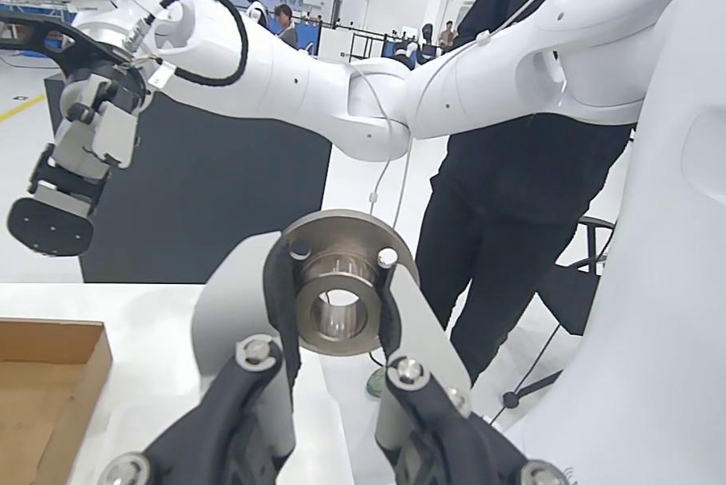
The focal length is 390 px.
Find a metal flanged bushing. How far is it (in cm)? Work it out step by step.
Location: (336, 272)
Edges: (344, 210), (365, 353)
Apparent span = √((365 - 344)² + (353 - 210)²) = 145 px
Physical span ≈ 5.1 cm
Distance from the camera = focal length · physical span / apparent span = 390 · 5.1 / 145 = 13.7 cm
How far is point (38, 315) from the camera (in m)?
0.522
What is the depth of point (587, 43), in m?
0.313
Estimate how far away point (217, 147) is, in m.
1.063
